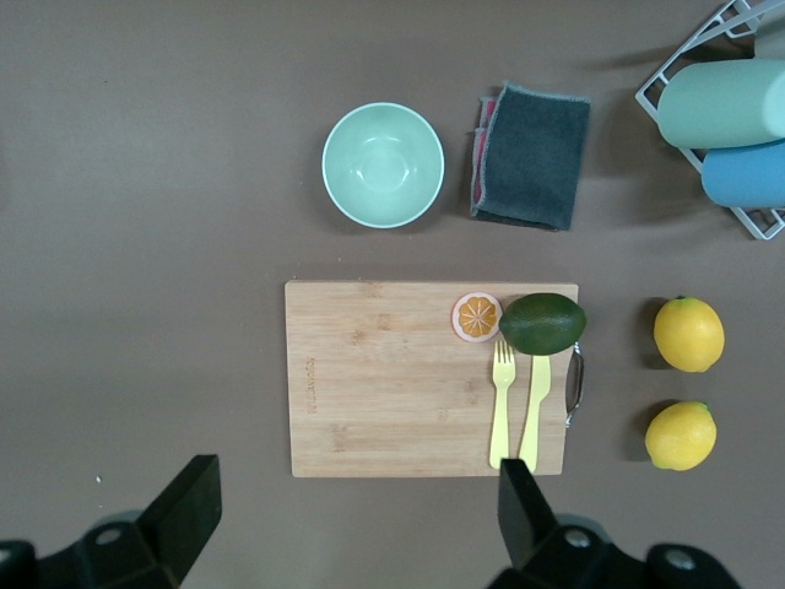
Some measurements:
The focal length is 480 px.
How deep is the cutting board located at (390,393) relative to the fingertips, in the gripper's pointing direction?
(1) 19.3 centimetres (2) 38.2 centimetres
2
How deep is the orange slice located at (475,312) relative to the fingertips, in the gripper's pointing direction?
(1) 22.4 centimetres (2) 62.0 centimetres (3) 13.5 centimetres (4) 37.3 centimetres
4
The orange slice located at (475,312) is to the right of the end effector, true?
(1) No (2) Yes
2
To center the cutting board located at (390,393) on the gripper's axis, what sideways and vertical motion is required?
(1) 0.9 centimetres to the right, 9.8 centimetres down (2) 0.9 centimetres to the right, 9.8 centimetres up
1
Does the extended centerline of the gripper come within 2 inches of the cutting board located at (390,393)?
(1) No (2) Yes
1
